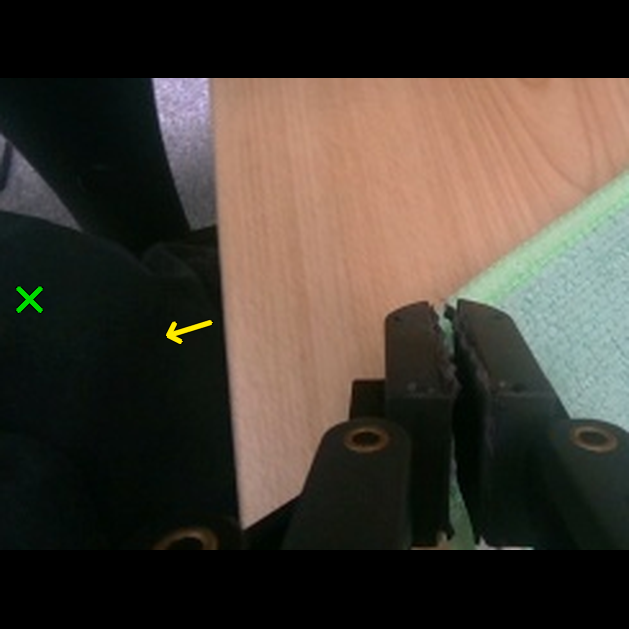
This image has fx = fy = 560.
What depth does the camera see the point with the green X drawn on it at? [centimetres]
17.7
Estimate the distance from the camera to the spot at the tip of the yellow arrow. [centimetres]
16.6
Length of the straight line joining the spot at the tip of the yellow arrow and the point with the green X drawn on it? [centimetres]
4.4
